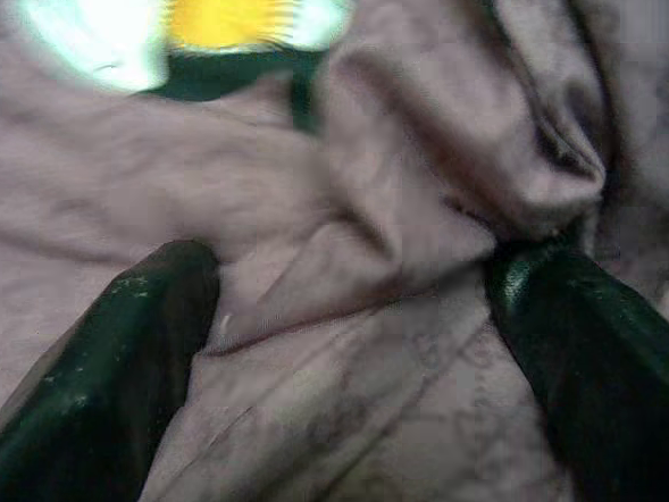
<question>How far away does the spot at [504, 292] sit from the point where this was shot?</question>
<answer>0.085m.</answer>
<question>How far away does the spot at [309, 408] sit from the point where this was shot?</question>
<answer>0.077m.</answer>
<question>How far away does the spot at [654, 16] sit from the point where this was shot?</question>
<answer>0.068m.</answer>
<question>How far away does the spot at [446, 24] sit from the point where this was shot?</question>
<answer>0.073m.</answer>
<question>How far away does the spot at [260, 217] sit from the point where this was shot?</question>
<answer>0.098m.</answer>
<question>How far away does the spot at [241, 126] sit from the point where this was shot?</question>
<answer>0.104m.</answer>
